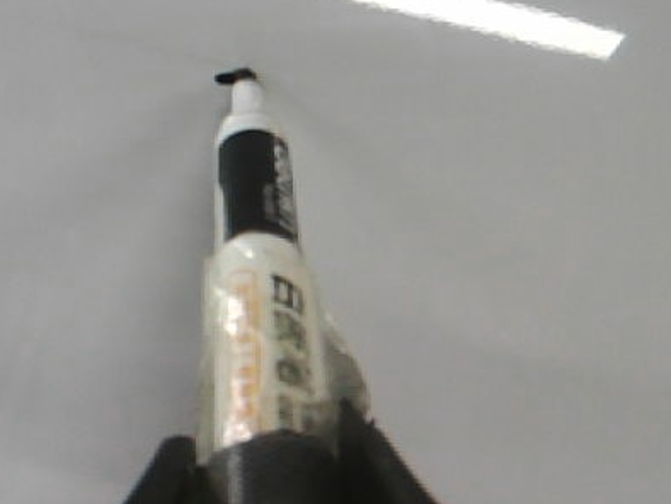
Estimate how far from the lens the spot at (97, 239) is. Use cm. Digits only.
19.6

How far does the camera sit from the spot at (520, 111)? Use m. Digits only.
0.190

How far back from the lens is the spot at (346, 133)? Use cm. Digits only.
19.5

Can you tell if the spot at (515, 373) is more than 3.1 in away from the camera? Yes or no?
Yes.

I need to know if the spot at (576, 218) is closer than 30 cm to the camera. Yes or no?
Yes.

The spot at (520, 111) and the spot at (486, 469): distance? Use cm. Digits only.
8.2

